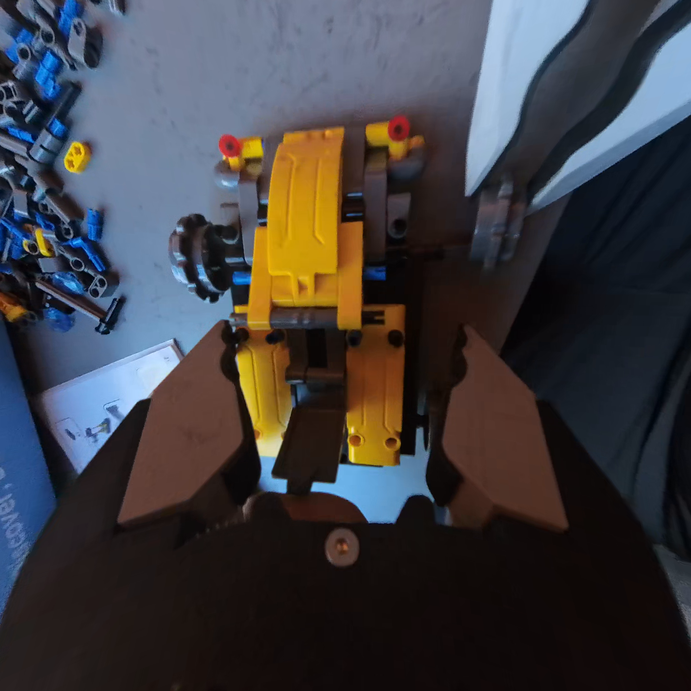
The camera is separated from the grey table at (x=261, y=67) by 13.0 centimetres.
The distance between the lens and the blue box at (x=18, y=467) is 18.8 centimetres.
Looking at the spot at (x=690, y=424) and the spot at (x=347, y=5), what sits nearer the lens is the spot at (x=347, y=5).
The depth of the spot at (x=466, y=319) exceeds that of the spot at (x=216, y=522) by 8.2 centimetres.
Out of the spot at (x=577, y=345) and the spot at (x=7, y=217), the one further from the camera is the spot at (x=577, y=345).
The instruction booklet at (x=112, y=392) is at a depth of 19.1 centimetres.
